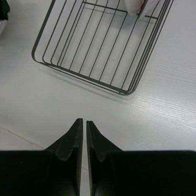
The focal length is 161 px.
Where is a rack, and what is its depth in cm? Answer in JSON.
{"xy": [75, 61], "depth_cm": 45.6}
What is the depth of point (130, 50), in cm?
41.4
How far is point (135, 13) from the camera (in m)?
0.39
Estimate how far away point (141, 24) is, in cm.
41.1
